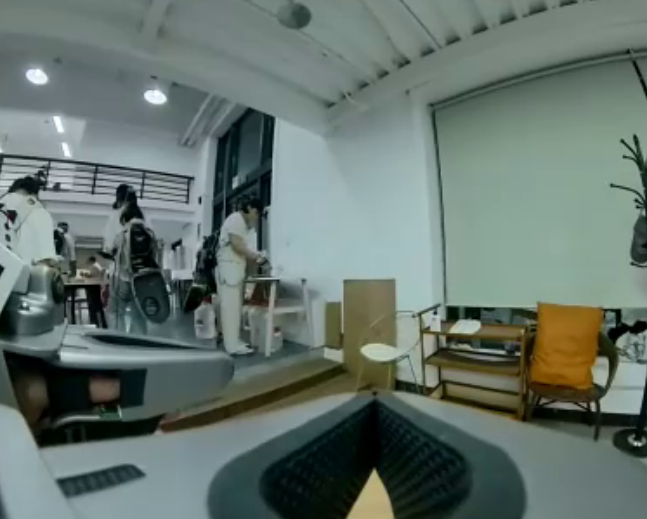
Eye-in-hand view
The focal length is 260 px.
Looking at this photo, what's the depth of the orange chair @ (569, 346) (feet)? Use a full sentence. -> From the look of it, the orange chair @ (569, 346) is 3.4 feet from the camera.
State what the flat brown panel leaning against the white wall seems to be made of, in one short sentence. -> It seems to be made of cardboard or wood.
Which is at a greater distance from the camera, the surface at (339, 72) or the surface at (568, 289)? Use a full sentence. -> Between the surface at (339, 72) and the surface at (568, 289), the more distant from the lens is the surface at (339, 72).
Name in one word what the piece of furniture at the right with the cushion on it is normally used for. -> Sitting
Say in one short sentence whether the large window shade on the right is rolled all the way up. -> No, the shade is pulled down over most of the window.
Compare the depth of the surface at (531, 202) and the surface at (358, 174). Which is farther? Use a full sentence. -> Of the surface at (531, 202) and the surface at (358, 174), the one farther from the camera is the surface at (358, 174).
